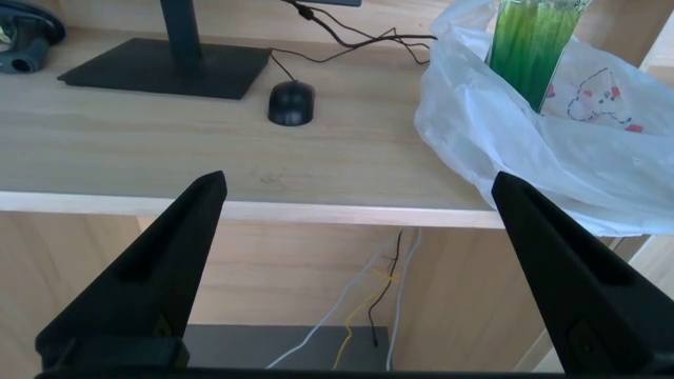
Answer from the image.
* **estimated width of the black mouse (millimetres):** 48
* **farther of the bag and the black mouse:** black mouse
